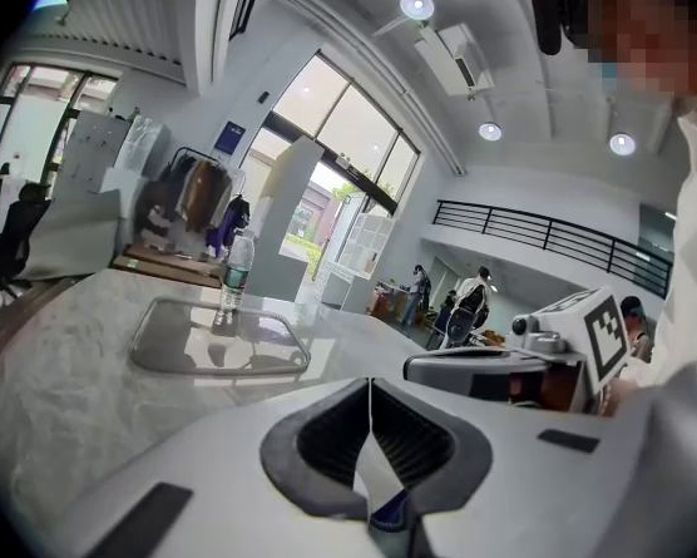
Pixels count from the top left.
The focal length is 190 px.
Between the tray @ (221,336) and the point at (204,243), the greater distance from the camera belongs to the point at (204,243).
The camera sees the point at (225,369) at a depth of 0.29 metres.
The camera depth at the point at (428,233) is 4.81 metres.
Along the camera's viewing axis, the point at (493,326) is 5.50 metres out.
Straight-line distance, the tray @ (221,336) to the point at (237,177): 2.71 metres.
distance from the point at (242,183) to the point at (493,326) is roughly 7.97 metres
